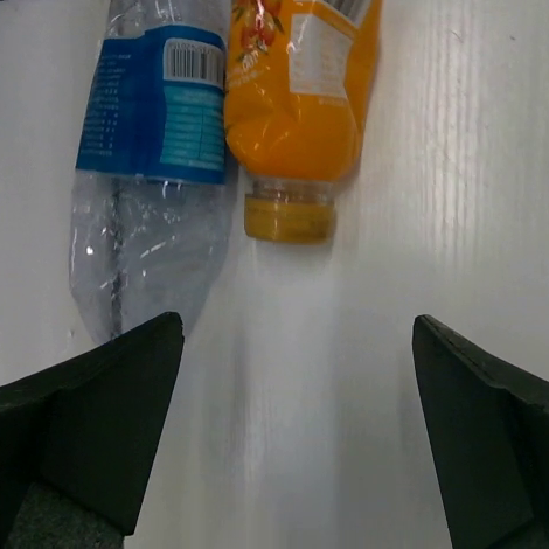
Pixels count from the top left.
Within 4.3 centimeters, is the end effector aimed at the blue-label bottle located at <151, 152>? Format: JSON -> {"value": false}
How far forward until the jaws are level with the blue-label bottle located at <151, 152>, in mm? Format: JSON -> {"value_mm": 82}
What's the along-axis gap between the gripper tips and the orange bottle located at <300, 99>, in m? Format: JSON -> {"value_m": 0.074}
